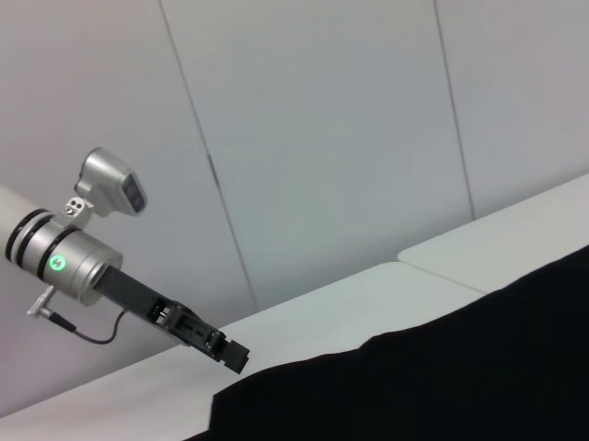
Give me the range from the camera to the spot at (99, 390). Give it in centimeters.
67.3 centimeters from the camera.
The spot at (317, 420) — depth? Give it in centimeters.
Approximately 48.9 centimeters.
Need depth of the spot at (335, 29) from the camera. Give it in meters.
0.782 meters, roughly.
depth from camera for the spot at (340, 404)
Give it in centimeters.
I'd estimate 50.3 centimeters.
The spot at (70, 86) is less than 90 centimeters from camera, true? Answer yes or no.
yes
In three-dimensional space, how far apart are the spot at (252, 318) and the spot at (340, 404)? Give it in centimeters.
approx 27.2 centimeters
